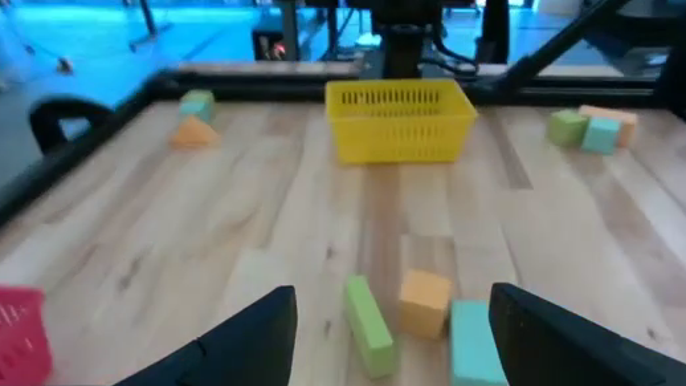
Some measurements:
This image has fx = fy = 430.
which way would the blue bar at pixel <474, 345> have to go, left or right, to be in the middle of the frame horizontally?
Left.
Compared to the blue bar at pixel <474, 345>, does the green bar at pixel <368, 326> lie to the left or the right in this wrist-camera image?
Left.
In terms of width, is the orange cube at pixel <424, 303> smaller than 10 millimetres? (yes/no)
No.
